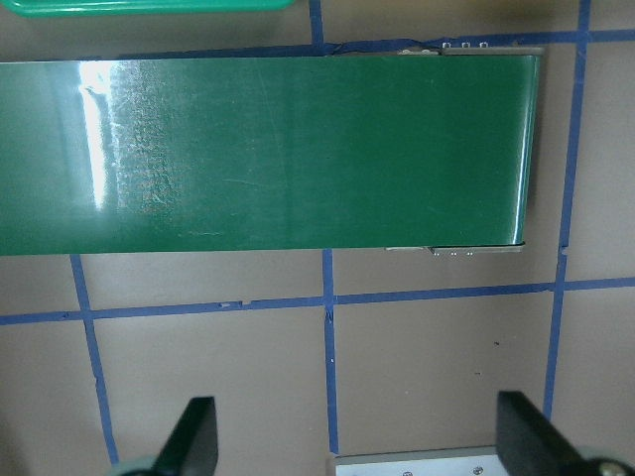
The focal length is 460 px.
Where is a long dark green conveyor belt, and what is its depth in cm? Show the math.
Position in the image: (351, 151)
Endpoints: (268, 58), (271, 248)
Apparent size = √((271 − 268)² + (248 − 58)²) = 190 px
Real size ≈ 14.6 cm
Depth = focal length × real size / apparent size = 460 × 14.6 / 190 = 35.3 cm
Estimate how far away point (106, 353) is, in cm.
48.0
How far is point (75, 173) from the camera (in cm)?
36.1
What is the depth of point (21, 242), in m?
0.370
